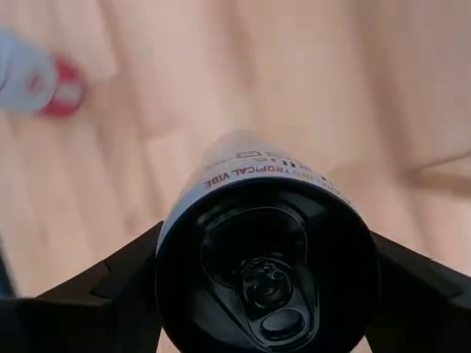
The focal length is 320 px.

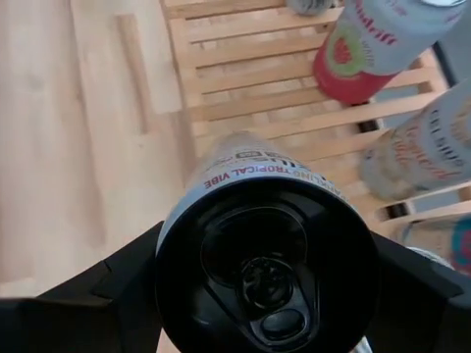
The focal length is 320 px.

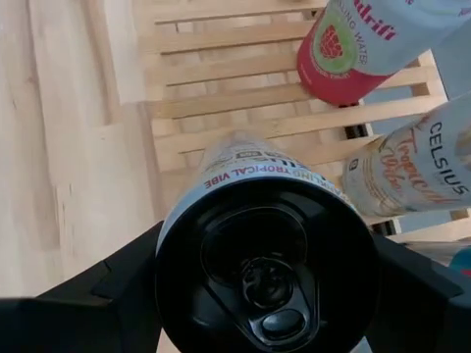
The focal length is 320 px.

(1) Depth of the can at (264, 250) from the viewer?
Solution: Approx. 7.6 cm.
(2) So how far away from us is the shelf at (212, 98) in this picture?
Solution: Approx. 24.3 cm.
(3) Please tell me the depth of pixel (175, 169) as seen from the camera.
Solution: Approx. 22.9 cm.
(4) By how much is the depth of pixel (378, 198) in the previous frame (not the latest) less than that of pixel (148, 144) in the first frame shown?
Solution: 7.3 cm.
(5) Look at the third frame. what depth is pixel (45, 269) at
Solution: Approx. 35.2 cm.
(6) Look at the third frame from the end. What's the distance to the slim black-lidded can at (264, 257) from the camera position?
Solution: Approx. 7.7 cm.
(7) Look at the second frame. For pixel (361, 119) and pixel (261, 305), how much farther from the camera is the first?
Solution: Approx. 21.8 cm.
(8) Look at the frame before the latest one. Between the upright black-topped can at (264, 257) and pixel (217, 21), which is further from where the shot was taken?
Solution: Pixel (217, 21).
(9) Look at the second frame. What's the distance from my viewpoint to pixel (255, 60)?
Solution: Approx. 30.0 cm.
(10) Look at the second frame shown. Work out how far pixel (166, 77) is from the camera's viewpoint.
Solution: Approx. 47.0 cm.
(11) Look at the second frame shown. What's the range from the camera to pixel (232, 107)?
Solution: Approx. 28.6 cm.
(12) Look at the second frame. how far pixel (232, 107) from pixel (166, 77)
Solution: Approx. 22.6 cm.
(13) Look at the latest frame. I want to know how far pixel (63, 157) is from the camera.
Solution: Approx. 37.8 cm.
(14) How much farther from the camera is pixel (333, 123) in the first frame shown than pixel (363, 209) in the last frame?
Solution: 10.5 cm.
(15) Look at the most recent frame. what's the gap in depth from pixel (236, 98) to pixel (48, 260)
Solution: Approx. 10.8 cm.
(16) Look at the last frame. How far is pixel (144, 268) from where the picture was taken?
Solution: Approx. 7.3 cm.
